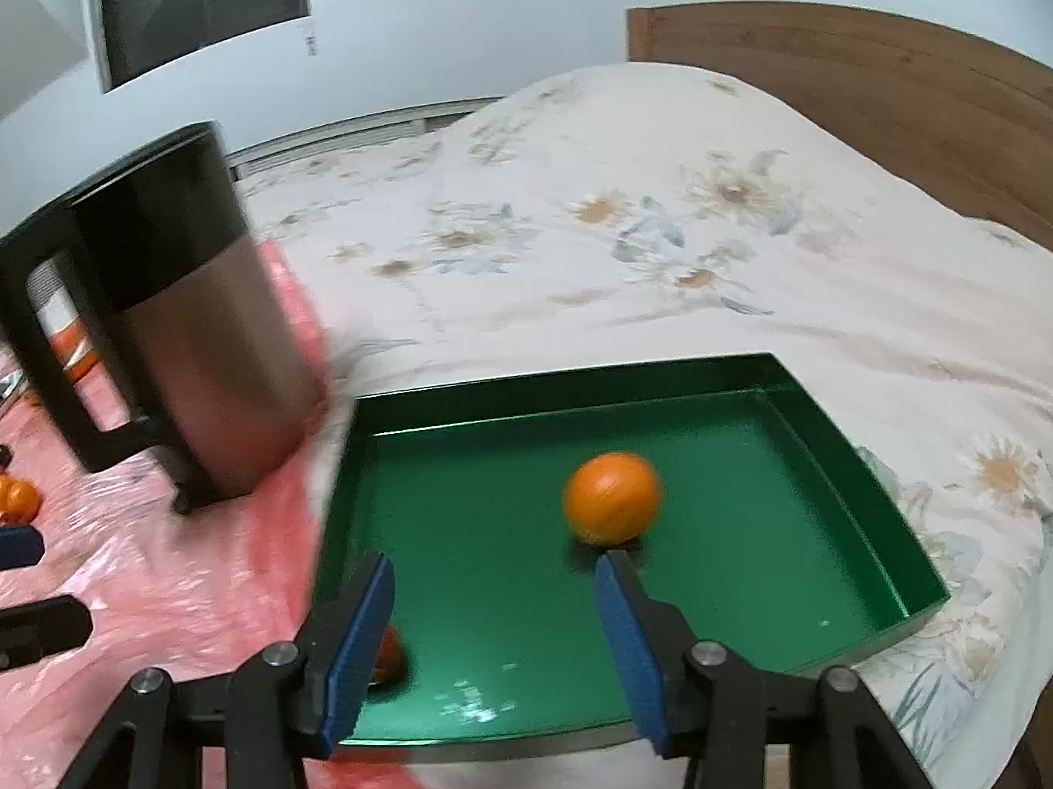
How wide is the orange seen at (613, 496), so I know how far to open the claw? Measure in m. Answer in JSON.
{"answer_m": 0.048}

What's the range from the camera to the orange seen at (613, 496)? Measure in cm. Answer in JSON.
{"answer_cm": 21.2}

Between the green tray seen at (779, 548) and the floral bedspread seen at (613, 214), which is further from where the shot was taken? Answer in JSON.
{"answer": "floral bedspread"}

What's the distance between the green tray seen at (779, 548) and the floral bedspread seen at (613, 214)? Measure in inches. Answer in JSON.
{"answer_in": 19.0}

